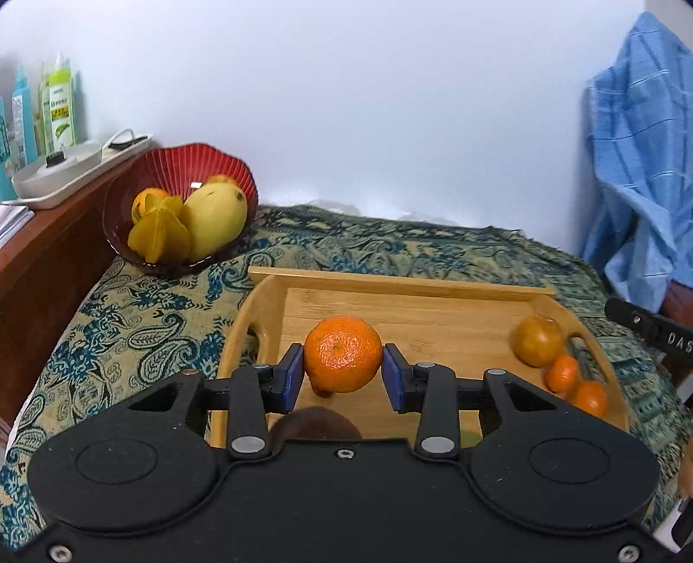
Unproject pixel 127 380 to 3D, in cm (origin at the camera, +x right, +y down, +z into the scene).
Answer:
(-19.3, 9.5, 22.8)

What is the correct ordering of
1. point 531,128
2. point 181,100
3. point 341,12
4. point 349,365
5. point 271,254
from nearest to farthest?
point 349,365, point 271,254, point 341,12, point 181,100, point 531,128

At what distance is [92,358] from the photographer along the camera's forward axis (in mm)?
245

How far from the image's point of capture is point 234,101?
49.8 centimetres

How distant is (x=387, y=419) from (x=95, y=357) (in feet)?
0.938

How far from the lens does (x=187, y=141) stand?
1.742 feet

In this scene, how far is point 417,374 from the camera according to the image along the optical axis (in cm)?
10.7

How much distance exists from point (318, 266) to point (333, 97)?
0.330 m

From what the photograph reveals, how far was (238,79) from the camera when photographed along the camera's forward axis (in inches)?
18.69

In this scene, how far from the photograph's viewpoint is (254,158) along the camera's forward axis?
1.839ft

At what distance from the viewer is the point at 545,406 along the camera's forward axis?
0.072m

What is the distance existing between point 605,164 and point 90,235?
0.920 meters

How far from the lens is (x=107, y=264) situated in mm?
384

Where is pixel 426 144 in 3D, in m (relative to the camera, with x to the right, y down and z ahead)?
(0.151, -0.239, 0.556)

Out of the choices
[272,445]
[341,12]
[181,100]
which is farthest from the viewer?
[181,100]

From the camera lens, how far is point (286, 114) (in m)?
0.518

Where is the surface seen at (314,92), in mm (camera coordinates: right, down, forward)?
(-54, -315, 499)

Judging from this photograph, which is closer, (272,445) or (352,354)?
(272,445)

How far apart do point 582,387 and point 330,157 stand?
0.528 metres

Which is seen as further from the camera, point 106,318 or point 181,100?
point 181,100

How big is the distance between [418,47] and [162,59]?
1.532 feet

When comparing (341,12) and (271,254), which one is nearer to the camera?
(271,254)

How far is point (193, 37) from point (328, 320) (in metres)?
0.579
